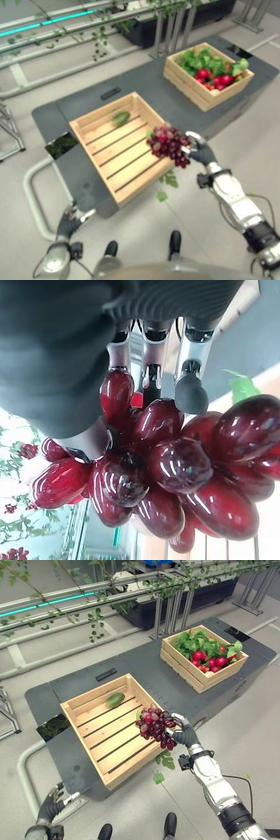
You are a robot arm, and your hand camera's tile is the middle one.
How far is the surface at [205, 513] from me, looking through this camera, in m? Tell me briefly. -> The surface at [205, 513] lies at roughly 0.105 m from the camera.
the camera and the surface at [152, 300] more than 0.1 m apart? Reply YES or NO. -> NO
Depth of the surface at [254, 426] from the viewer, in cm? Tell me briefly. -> The distance between the lens and the surface at [254, 426] is 9.5 cm.
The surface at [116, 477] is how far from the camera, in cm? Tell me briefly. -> From the viewpoint of this photo, the surface at [116, 477] is 9.7 cm away.
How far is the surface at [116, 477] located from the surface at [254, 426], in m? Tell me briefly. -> Measured in 3D, the distance from the surface at [116, 477] to the surface at [254, 426] is 0.067 m.
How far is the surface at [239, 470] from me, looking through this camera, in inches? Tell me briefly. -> The distance between the lens and the surface at [239, 470] is 4.3 in.
